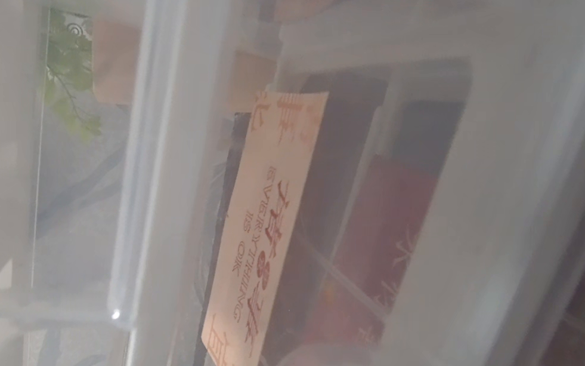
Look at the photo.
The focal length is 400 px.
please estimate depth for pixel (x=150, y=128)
about 7.0 centimetres
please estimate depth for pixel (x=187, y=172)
about 7.2 centimetres
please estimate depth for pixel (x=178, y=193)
about 7.2 centimetres
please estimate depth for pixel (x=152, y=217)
about 7.1 centimetres
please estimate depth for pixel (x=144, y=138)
about 7.0 centimetres
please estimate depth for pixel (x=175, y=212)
about 7.2 centimetres
